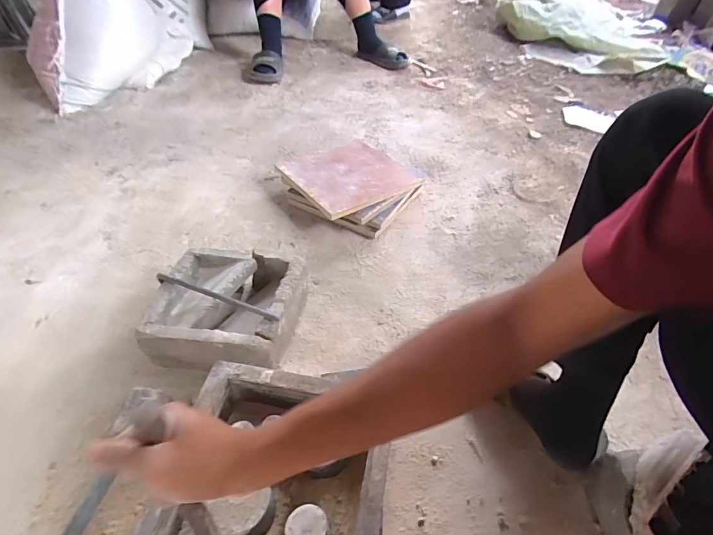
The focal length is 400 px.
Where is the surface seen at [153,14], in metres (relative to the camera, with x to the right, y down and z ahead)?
(-0.623, -0.787, 1.367)

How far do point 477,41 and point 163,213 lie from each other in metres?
1.74

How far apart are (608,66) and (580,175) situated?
39.12 inches

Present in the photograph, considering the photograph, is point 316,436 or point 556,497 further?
point 556,497

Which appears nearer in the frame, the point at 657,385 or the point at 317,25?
the point at 657,385

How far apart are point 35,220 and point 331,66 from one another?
1.05 meters

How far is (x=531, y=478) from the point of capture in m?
0.57

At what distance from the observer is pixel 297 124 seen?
120.9 cm

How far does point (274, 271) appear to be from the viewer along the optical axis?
2.444ft

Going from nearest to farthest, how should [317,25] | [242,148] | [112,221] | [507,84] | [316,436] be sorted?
[316,436]
[112,221]
[242,148]
[507,84]
[317,25]

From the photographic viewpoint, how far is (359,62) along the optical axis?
159.1 cm

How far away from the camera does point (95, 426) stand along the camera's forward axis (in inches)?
25.17

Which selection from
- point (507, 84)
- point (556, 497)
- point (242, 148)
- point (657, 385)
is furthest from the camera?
point (507, 84)

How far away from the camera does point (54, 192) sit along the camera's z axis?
0.97 metres

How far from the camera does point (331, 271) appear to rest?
845 mm

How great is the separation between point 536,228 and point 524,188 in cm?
15.8

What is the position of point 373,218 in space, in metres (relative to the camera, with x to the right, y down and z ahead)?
(0.043, -0.108, 0.898)

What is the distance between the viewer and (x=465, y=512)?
545 millimetres

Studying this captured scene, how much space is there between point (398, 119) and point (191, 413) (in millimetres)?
1159

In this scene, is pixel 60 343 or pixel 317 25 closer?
pixel 60 343

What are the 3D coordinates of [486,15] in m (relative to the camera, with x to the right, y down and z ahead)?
(0.751, -1.433, 2.279)

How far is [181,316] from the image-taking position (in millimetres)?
665

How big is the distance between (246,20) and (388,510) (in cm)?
165.4
